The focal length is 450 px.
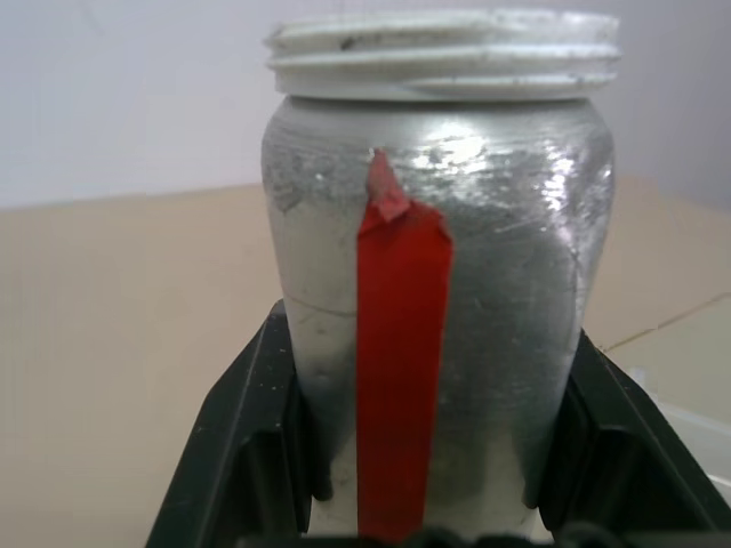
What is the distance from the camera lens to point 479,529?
68 mm

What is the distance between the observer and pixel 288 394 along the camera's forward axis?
62mm

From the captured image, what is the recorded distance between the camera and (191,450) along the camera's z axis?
5.7cm

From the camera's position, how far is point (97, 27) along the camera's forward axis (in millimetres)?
399

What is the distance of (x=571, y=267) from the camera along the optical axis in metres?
0.055

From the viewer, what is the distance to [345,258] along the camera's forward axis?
5.6cm

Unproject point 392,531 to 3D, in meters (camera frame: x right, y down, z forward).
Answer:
(0.004, 0.038, 0.066)

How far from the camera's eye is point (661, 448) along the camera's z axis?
0.057 m

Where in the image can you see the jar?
[441, 284]

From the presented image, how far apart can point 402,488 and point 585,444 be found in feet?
0.083

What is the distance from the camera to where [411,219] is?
0.054m

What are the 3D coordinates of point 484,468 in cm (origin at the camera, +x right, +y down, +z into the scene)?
(1.6, 2.7, 6.2)

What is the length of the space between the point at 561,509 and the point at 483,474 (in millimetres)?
14

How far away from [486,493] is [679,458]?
25mm

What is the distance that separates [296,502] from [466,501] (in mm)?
25
